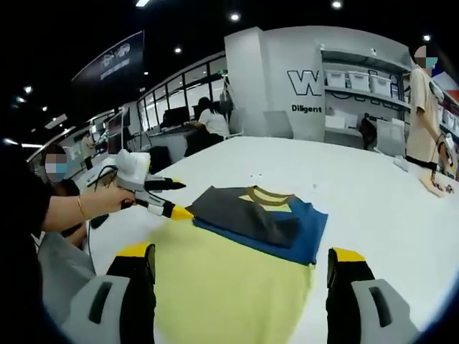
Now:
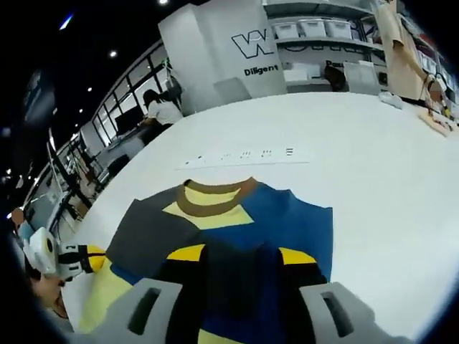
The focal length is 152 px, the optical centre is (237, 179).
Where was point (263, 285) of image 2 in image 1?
[295, 232]
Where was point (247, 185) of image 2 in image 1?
[291, 197]
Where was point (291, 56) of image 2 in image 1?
[335, 103]
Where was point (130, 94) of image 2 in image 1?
[181, 91]
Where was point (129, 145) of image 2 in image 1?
[173, 139]
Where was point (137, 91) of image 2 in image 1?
[188, 90]
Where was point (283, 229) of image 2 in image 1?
[305, 216]
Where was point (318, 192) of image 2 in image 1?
[324, 208]
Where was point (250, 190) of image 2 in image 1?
[292, 199]
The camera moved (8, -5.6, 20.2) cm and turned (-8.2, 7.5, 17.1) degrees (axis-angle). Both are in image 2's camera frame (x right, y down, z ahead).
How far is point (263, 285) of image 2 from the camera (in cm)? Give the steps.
In image 1: (295, 232)
Lens distortion: too large to triangulate
Depth by eye: about 10.5 cm
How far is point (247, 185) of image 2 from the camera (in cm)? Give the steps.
In image 1: (291, 197)
Lens distortion: small
Without the rotation = (291, 197) rotated by (8.2, -7.5, -17.1) degrees = (269, 162)
Shift in y = 162 - 185 = -23 px
Pixels from centre = 162 - 179 = -17 px
Depth = (focal length * move down - pixels from centre * move ahead) / shift = (152 * (-5.6) - (-17) * 20.2) / (-23) = (-851.2 - (-343.4)) / (-23) = -507.8 / (-23) = 22.1 cm
